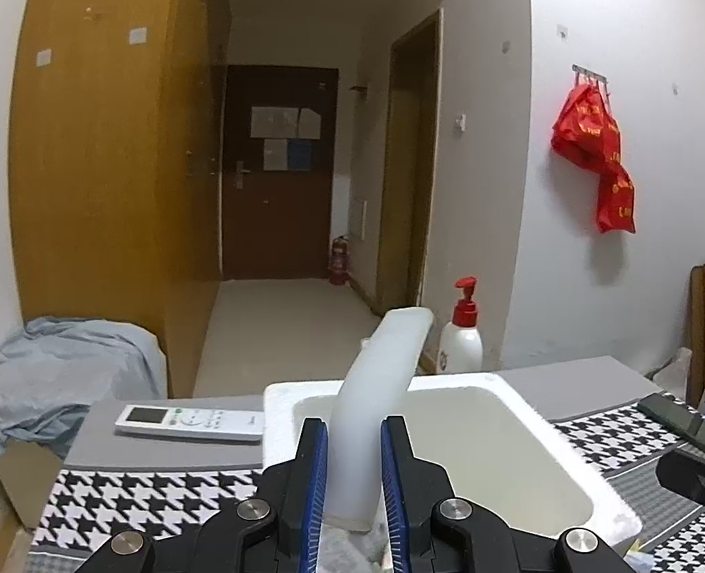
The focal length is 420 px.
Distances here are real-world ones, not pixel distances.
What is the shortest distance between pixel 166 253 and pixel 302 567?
153.7cm

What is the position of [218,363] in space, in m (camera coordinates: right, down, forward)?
(-0.762, 0.428, 2.243)

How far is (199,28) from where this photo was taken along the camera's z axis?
5.518 feet

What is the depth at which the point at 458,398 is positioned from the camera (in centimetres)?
28.3

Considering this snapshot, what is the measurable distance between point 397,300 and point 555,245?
166.6cm

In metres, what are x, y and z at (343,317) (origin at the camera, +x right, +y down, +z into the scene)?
(-0.070, 0.230, 3.082)

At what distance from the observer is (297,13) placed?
3.292 m

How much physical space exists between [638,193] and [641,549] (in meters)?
1.772

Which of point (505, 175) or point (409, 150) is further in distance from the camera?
point (409, 150)

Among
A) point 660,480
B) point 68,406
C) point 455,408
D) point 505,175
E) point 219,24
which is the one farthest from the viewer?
point 219,24

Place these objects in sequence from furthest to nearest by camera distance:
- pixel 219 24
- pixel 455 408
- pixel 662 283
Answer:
pixel 219 24
pixel 662 283
pixel 455 408

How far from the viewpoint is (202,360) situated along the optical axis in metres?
2.270

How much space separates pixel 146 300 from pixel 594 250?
176.6 cm

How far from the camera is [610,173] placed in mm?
1393

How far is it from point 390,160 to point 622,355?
1955 millimetres

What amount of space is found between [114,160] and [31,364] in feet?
2.292

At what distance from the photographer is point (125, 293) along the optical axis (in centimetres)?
128.8

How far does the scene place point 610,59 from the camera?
133.8 cm

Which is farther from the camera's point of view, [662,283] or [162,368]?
[662,283]

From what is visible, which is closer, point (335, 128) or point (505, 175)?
point (505, 175)

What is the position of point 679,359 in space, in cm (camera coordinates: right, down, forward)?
(177.8, 35.1, 172.1)

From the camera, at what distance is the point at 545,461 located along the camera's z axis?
20.7cm

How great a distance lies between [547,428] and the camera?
0.749 ft
